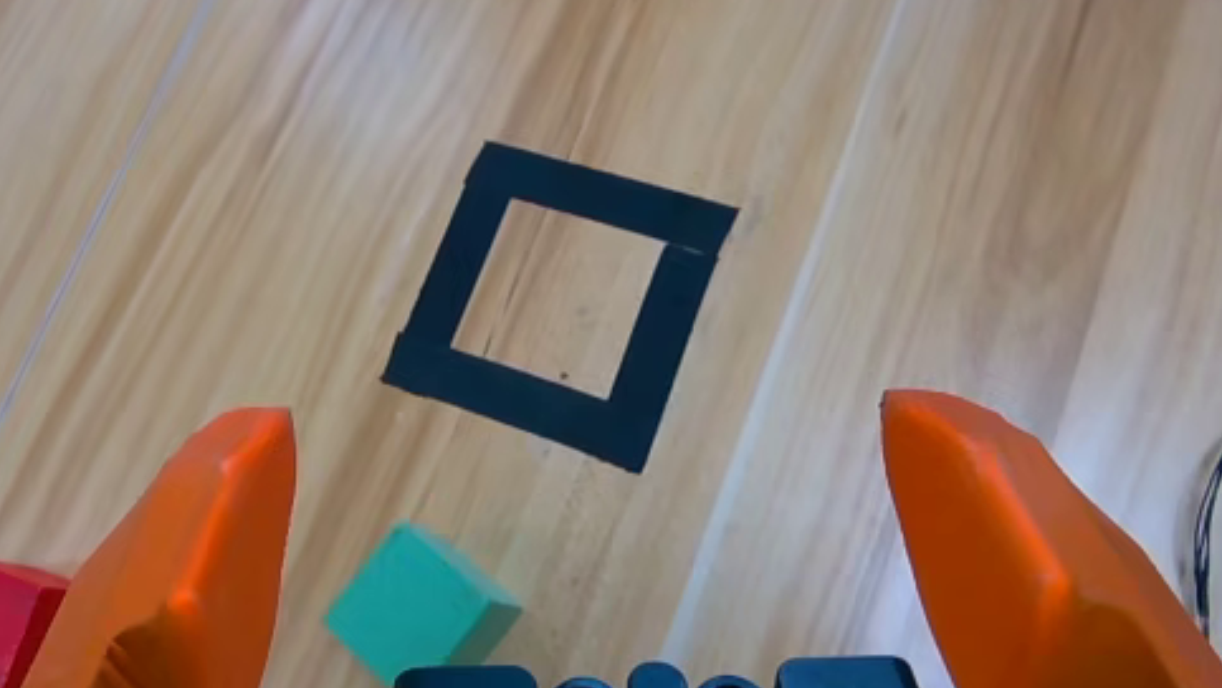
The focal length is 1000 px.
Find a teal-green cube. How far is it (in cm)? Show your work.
Pixel: (416, 610)
Edge pixels: (375, 670), (467, 559)
Span in pixels = √((467 - 375)² + (670 - 559)²) = 144 px
Physical span ≈ 4.3 cm
Depth = focal length × physical span / span in pixels = 1000 × 4.3 / 144 = 29.9 cm
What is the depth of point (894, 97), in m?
0.35
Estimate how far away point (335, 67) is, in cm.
41.5
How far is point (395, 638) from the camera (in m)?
0.30
